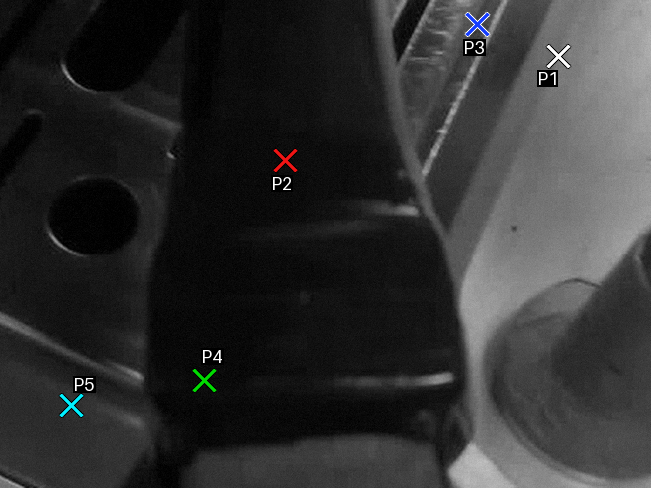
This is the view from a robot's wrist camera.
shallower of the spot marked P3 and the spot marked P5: the spot marked P5
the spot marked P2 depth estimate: 3.7 inches
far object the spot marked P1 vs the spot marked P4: the spot marked P1
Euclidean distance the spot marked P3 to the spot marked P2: 6.2 inches
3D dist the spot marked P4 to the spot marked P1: 9.8 inches
